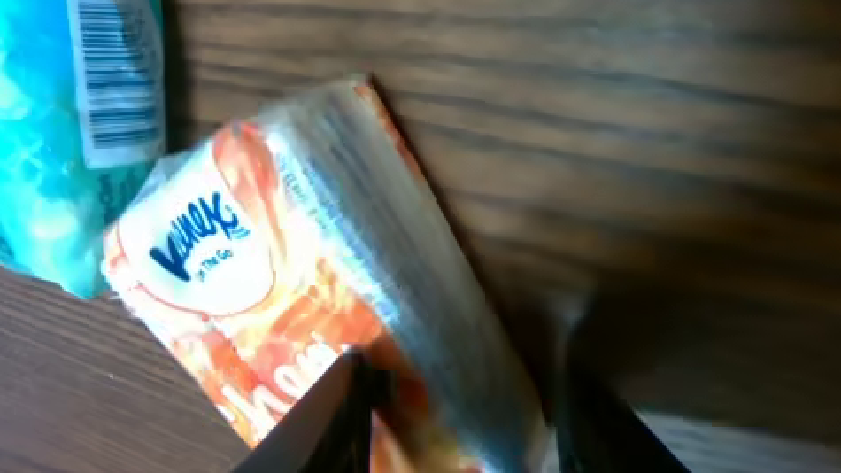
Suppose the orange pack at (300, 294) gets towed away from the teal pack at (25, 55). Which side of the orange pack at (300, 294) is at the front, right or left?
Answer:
right
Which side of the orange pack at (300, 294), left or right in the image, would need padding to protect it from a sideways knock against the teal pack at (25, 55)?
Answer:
left
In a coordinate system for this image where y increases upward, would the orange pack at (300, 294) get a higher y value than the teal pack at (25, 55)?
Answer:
no
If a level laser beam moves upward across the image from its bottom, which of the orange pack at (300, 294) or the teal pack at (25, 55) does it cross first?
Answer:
the orange pack
